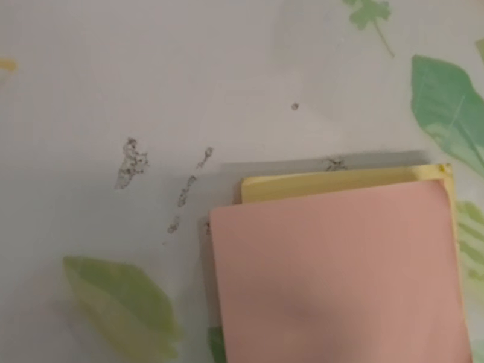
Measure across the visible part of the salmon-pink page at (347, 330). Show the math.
Real size ~ 7.5 cm
Endpoints: (226, 347), (463, 314)
Size in pixels = sqrt((463 - 226)**2 + (347 - 314)**2) = 239 px
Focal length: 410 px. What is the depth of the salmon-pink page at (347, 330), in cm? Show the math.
Depth = focal length * real size / size in pixels = 410 * 7.5 / 239 = 12.9 cm
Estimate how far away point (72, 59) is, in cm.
13.3
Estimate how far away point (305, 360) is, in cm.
12.0
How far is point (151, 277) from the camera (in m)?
0.133
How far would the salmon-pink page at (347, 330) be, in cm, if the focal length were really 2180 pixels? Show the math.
Depth = focal length * real size / size in pixels = 2180 * 7.5 / 239 = 68.4 cm
